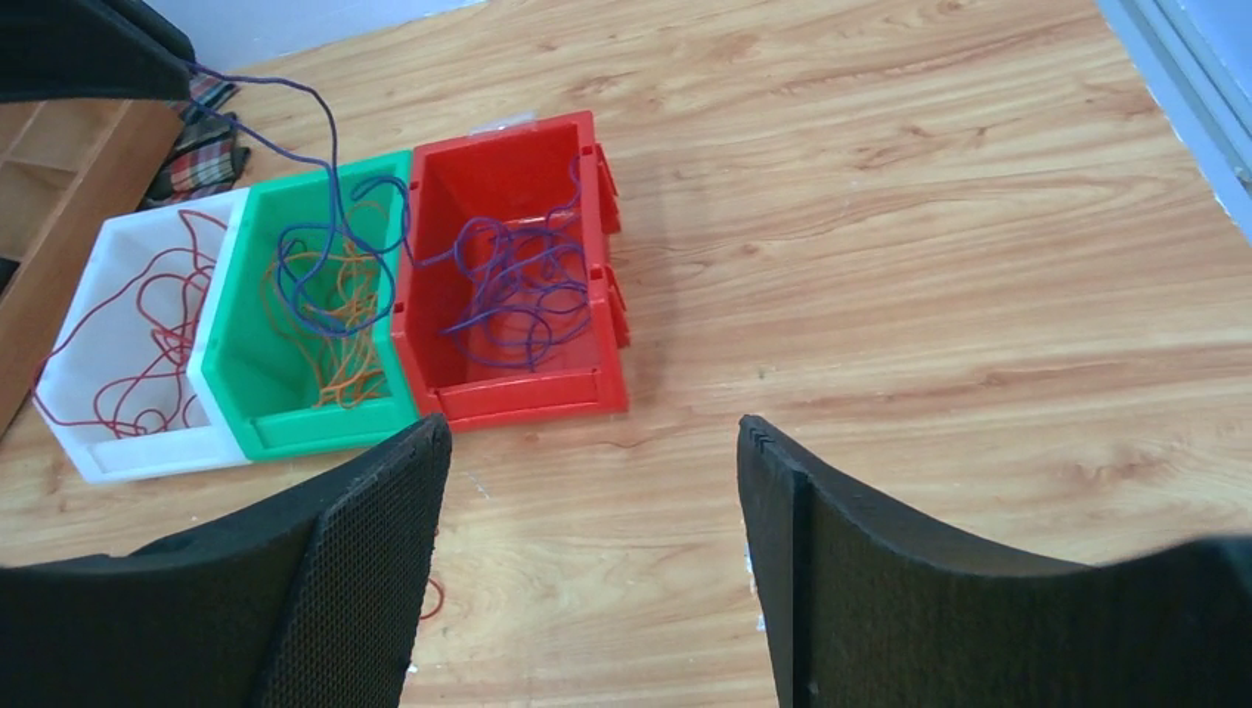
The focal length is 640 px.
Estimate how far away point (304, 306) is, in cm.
42.7
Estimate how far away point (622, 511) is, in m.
0.356
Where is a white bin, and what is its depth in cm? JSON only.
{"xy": [111, 350], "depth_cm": 42.2}
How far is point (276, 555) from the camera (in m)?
0.074
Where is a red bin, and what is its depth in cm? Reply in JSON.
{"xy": [502, 173], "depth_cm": 42.0}
